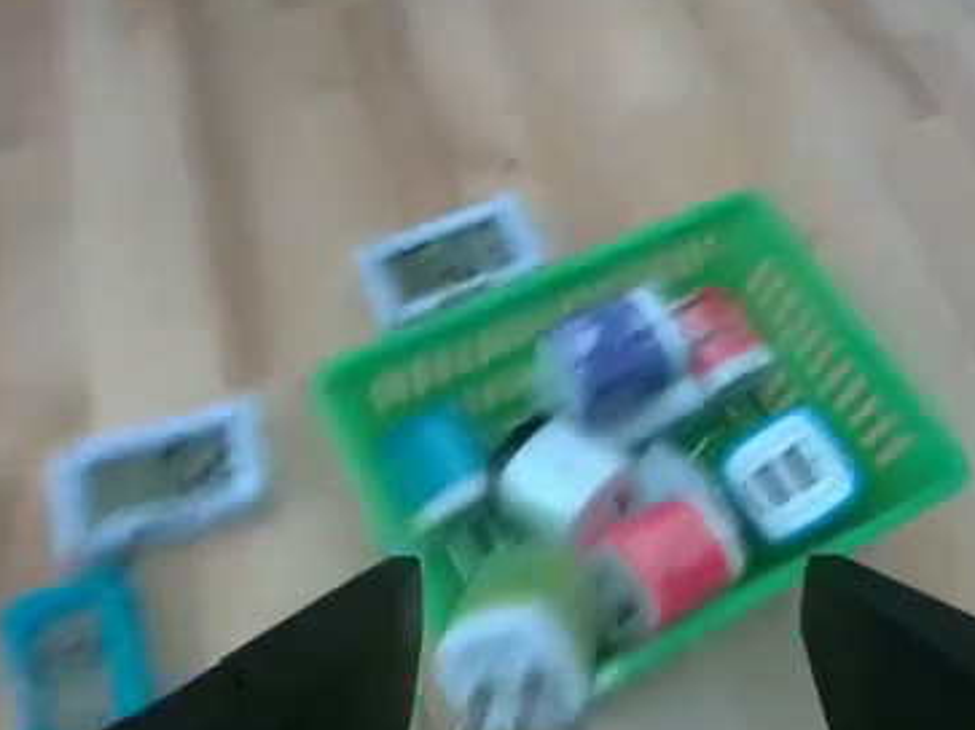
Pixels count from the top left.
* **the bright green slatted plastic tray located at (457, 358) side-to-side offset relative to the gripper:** Left by 3.5 cm.
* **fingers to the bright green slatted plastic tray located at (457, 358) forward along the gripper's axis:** 15.3 cm.
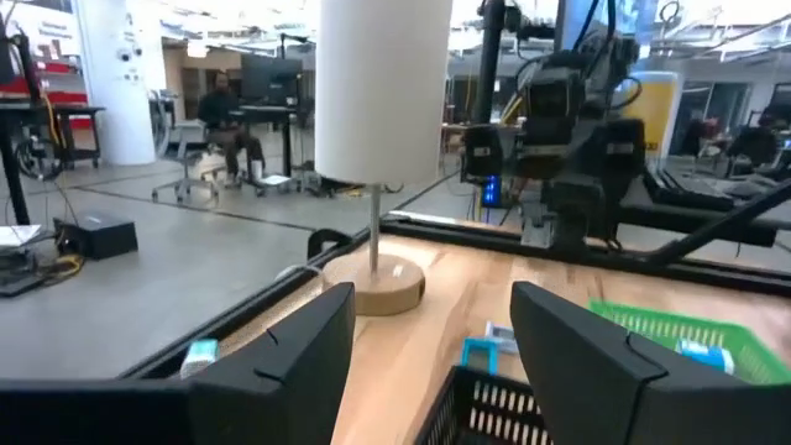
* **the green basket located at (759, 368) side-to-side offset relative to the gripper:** Right by 31.5 cm.
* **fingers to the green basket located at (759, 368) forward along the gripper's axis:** 19.8 cm.
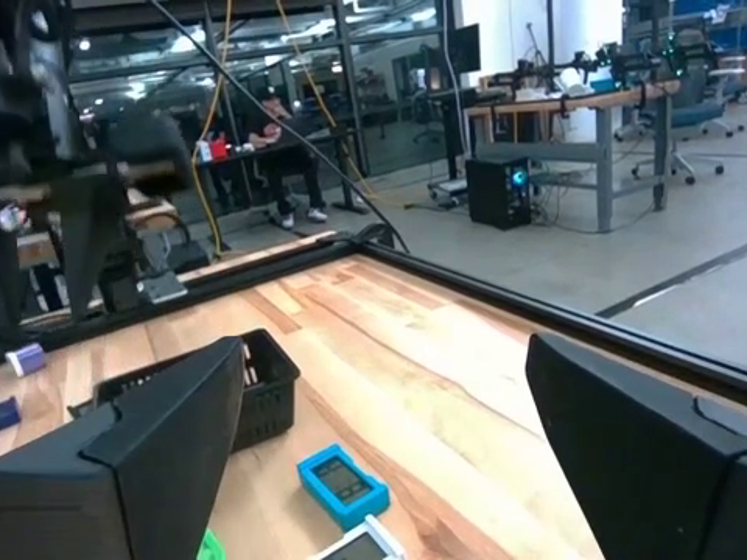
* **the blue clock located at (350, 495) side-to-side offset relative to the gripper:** Left by 1.1 cm.
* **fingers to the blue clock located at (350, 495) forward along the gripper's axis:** 15.7 cm.
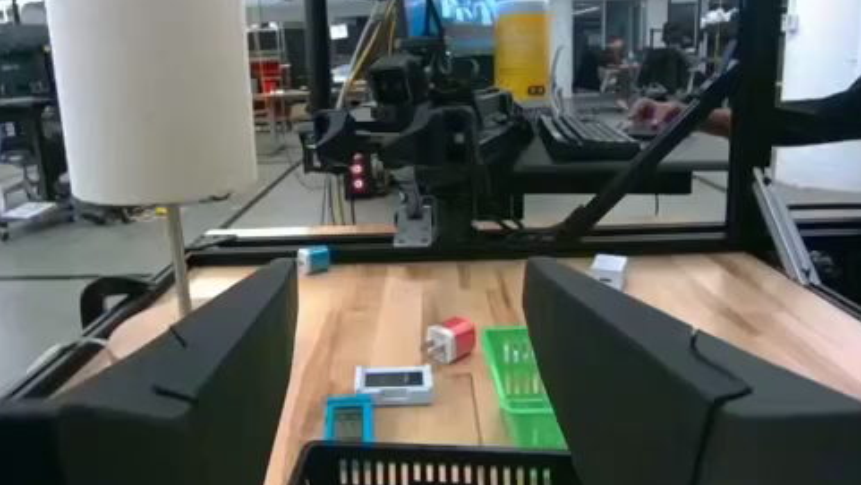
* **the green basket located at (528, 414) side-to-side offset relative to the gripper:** Right by 10.1 cm.
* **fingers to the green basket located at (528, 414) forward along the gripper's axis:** 21.2 cm.
